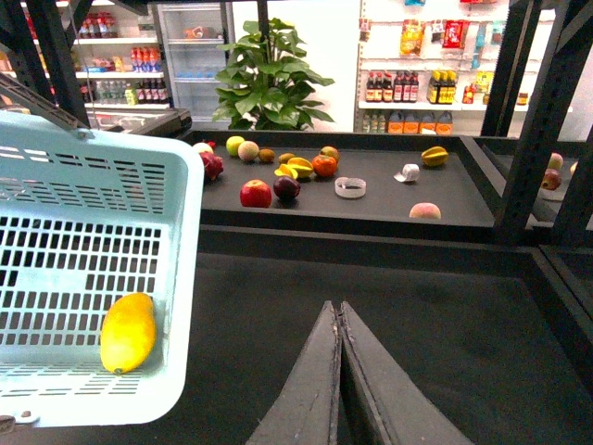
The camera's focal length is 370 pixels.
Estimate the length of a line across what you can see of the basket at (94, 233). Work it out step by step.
True size ≈ 28.3 cm
Edge pixels: (101, 132), (101, 425)
Size in pixels = 425 - 132 = 293 px
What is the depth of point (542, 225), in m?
0.831
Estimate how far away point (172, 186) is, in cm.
46.3
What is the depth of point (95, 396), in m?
0.344
